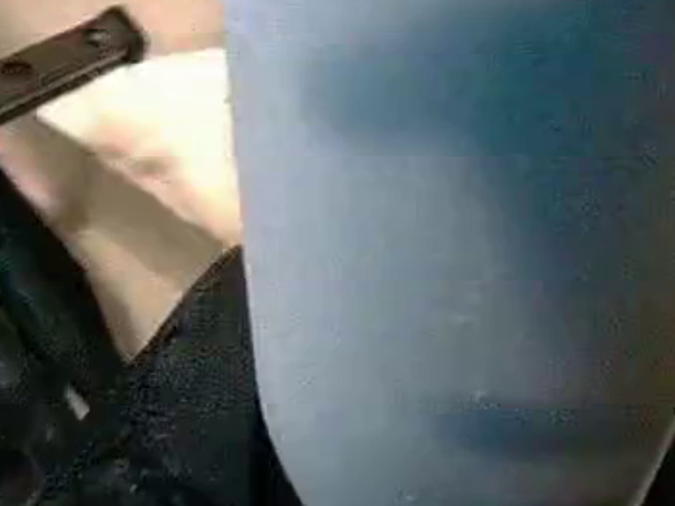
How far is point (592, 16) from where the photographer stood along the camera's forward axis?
4.0cm

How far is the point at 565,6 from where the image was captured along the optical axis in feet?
0.132

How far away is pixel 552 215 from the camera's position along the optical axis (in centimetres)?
4.8

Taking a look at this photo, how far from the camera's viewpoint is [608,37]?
0.041 metres

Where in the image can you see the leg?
(494, 199)

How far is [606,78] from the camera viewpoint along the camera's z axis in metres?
0.042

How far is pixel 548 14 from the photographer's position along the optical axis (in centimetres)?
4.1
